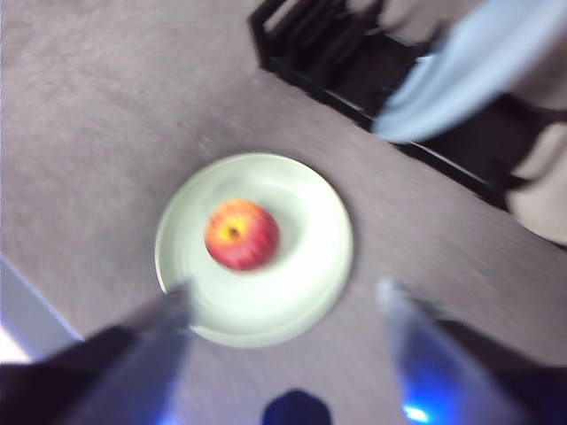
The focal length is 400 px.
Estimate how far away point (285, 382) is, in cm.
38.5
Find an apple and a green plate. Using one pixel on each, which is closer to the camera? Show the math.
Apple: pixel (243, 232), depth ≈ 36.4 cm
Green plate: pixel (236, 303), depth ≈ 41.0 cm
Depths: 36.4 < 41.0
Answer: apple
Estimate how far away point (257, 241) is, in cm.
36.3
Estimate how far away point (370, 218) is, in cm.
42.9
